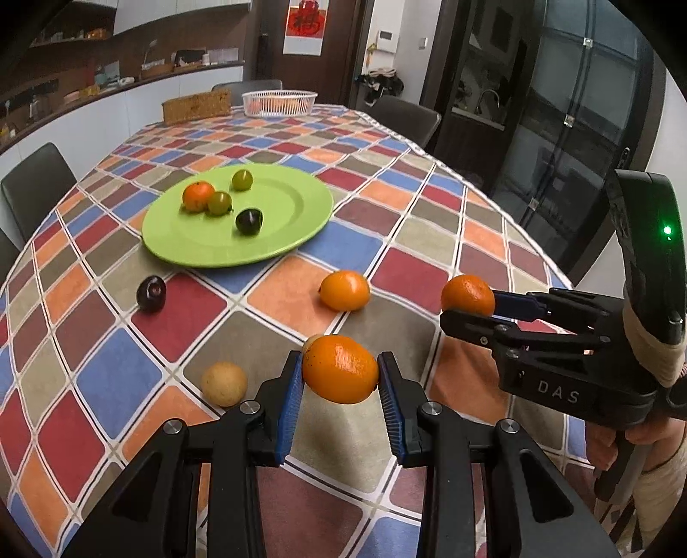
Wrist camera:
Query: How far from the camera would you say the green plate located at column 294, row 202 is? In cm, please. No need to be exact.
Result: I'd estimate 30 cm.
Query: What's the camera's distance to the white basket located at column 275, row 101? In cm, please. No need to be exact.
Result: 64 cm from the camera.
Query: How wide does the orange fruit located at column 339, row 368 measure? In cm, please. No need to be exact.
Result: I'd put it at 3 cm.
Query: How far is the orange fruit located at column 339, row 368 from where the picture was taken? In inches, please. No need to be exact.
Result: Somewhere near 4 in.
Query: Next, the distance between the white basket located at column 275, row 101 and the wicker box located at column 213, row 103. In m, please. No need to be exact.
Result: Looks like 0.25 m.
